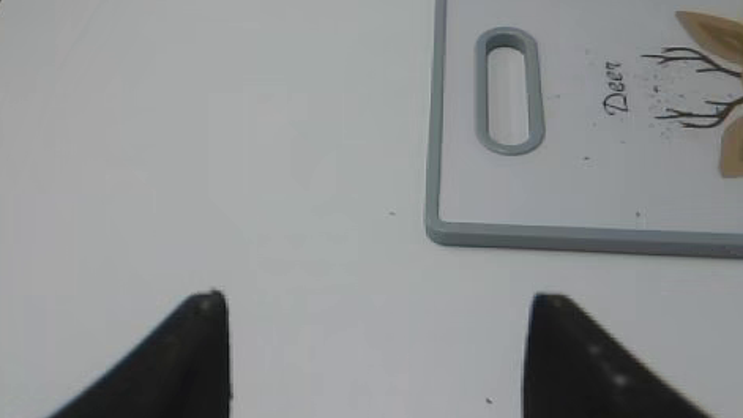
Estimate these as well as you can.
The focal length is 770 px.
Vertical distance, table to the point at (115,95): 0.0 cm
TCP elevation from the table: 23.7 cm
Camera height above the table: 34.8 cm
